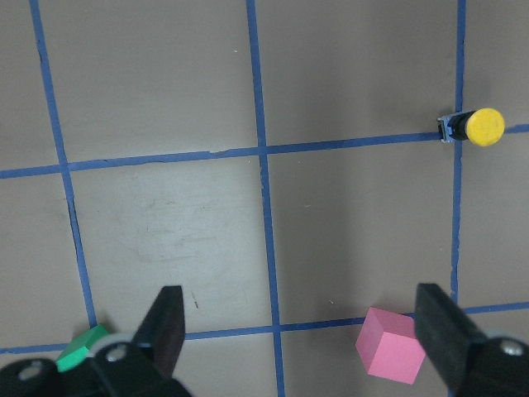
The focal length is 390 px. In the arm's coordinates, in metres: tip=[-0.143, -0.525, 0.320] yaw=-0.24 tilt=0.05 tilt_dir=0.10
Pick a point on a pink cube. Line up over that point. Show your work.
Pink cube: at (388, 346)
Where the gripper would land: (273, 179)
Gap right in the picture ~ 0.132 m
Gap up in the picture ~ -0.196 m
Picture right, in the arm's axes = (cos(yaw), sin(yaw)) = (cos(-0.24), sin(-0.24)) = (0.971, -0.238)
Picture up, in the arm's axes = (-sin(yaw), cos(yaw)) = (0.238, 0.971)
Move = gap right * picture right + gap up * picture up = 0.132 * (0.971, -0.238) + (-0.196) * (0.238, 0.971) = (0.082, -0.222) m
Goal = tip + move = (-0.143, -0.525) + (0.082, -0.222) = (-0.061, -0.747) m
Distance to move = sqrt(0.082**2 + (-0.222)**2) = 0.237 m
Lined up before moving (within 0.02 m)? 0.237 >= 0.02, so no
